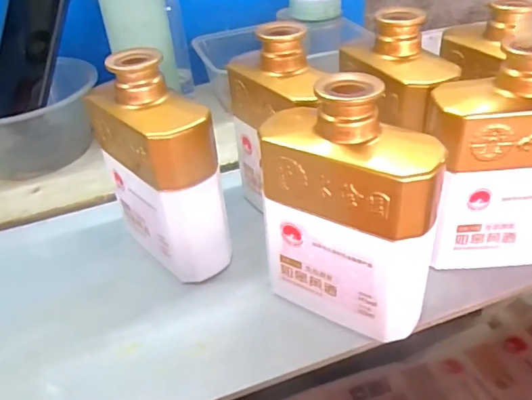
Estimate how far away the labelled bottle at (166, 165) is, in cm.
36.6
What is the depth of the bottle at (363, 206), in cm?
31.1
